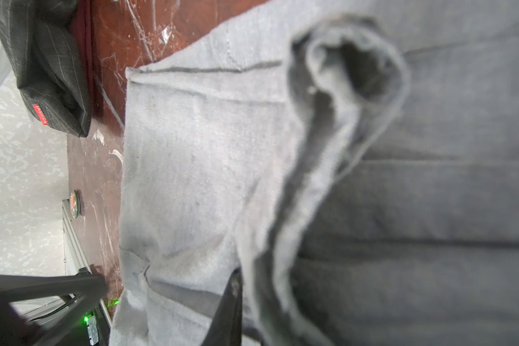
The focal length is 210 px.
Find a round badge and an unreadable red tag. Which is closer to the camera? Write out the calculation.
Round badge: pixel (74, 202), depth ≈ 38.1 cm
Unreadable red tag: pixel (39, 114), depth ≈ 26.4 cm
Comparison: 26.4 < 38.1
Closer to the camera: unreadable red tag
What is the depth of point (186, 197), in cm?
12.0
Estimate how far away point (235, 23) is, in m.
0.09
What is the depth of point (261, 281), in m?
0.08
